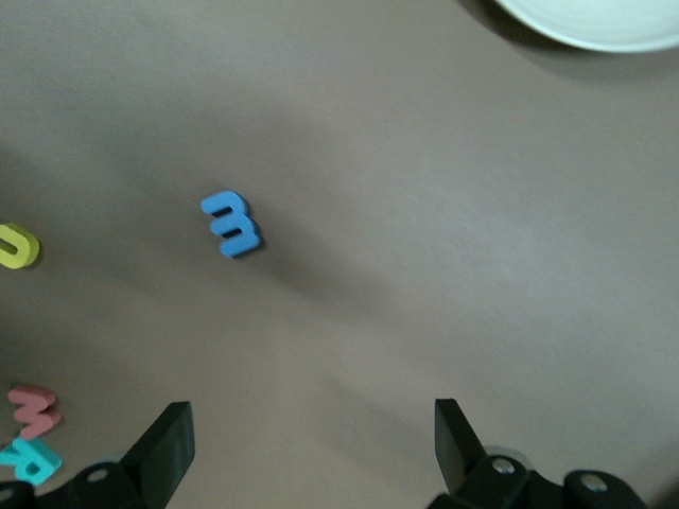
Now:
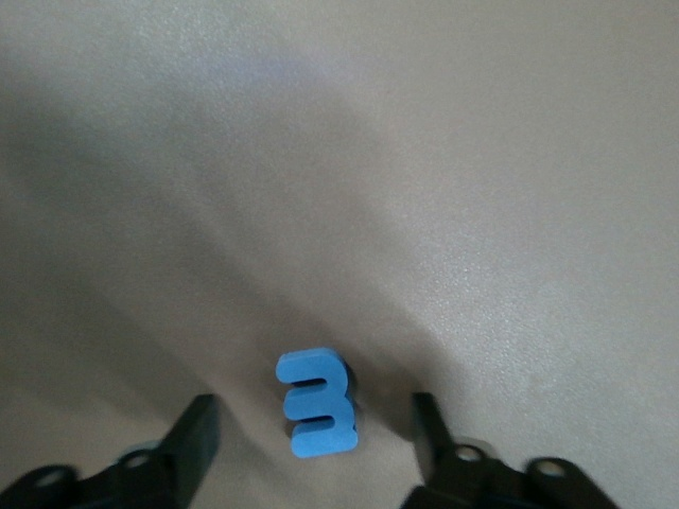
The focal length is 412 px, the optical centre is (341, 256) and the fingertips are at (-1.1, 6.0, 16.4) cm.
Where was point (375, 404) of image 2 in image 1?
[267, 220]
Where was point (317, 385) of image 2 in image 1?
[227, 213]
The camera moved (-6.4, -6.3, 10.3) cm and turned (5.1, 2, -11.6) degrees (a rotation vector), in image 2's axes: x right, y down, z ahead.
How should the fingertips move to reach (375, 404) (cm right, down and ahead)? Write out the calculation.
In image 1: (267, 220)
Lens distortion: small
Corrected for the turn = (267, 220) rotated by (-5.1, -2, 11.6) degrees = (258, 241)
Shift in y = 241 - 404 = -163 px
Pixels from centre = 241 - 256 = -15 px
Depth = (focal length * move down - pixels from centre * move ahead) / shift = (412 * (-6.3) - (-15) * 10.3) / (-163) = (-2595.6 - (-154.5)) / (-163) = -2441.1 / (-163) = 15.0 cm
Right of the camera = (x - centre x) * depth / focal length = (375 - 341) * 15.0 / 412 = 1.2 cm
Down from the camera = (y - centre y) * depth / focal length = (404 - 256) * 15.0 / 412 = 5.4 cm
From the fingertips = (right, down, depth) - fingertips = (1.2, 5.4, 15.0) - (-1.1, 6.0, 16.4) = (2.3, -0.6, -1.4) cm
Between the fingers? maybe
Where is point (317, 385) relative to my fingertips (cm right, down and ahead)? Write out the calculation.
In image 1: (227, 213)
Lens distortion: small
Corrected for the turn = (227, 213) rotated by (-5.1, -2, 11.6) degrees = (220, 226)
Shift in y = 226 - 385 = -159 px
Pixels from centre = 226 - 256 = -30 px
Depth = (focal length * move down - pixels from centre * move ahead) / shift = (412 * (-6.3) - (-30) * 10.3) / (-159) = (-2595.6 - (-309)) / (-159) = -2286.6 / (-159) = 14.4 cm
Right of the camera = (x - centre x) * depth / focal length = (317 - 341) * 14.4 / 412 = -0.8 cm
Down from the camera = (y - centre y) * depth / focal length = (385 - 256) * 14.4 / 412 = 4.5 cm
From the fingertips = (right, down, depth) - fingertips = (-0.8, 4.5, 14.4) - (-1.1, 6.0, 16.4) = (0.3, -1.5, -2.0) cm
Between the fingers? maybe
